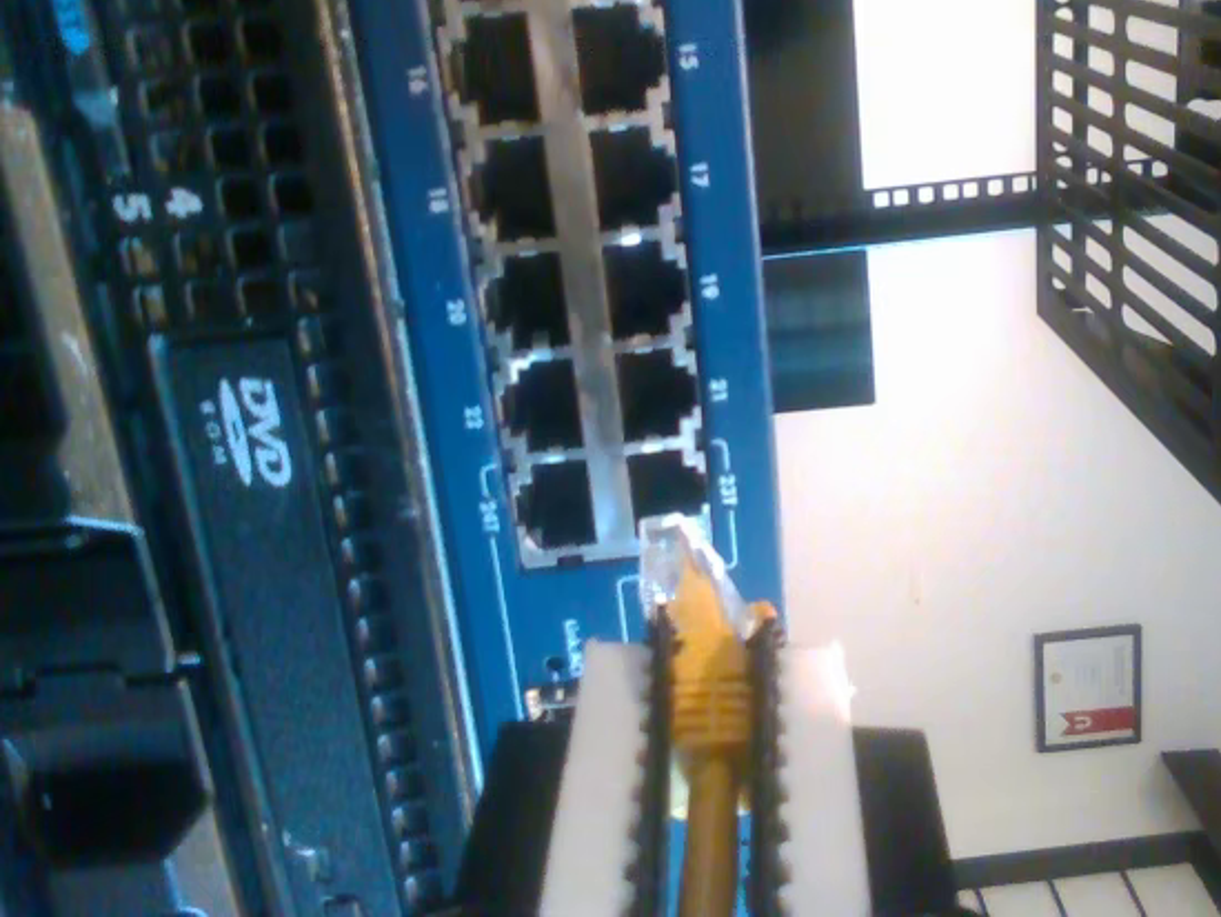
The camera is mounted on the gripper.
Query: Before I do anything, I need to know how wide the small framed certificate at column 1088, row 687 is. Answer in m. Format: JSON
Result: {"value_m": 0.30}
Query: Quick one: the small framed certificate at column 1088, row 687 or the port at column 662, row 487, which is farther out from the camera? Format: JSON
Result: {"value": "small framed certificate"}
